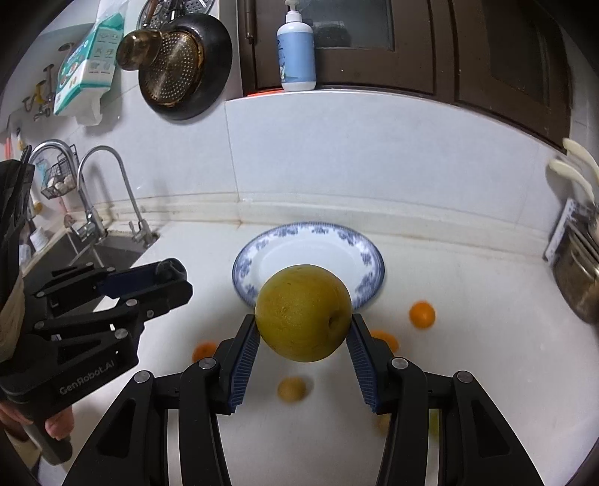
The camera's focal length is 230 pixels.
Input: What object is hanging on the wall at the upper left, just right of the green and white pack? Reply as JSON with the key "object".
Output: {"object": "frying pan"}
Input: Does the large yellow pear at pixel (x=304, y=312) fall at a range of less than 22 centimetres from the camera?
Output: Yes.
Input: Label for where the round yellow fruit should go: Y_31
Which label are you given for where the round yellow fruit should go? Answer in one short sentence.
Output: The round yellow fruit should go to Y_31.
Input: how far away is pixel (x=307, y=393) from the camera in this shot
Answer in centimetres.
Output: 19.7 centimetres.
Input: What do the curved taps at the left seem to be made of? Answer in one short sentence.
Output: They seem to be made of shiny metal.
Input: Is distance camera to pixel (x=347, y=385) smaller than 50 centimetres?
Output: Yes.
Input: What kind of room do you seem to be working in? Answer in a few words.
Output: A kitchen
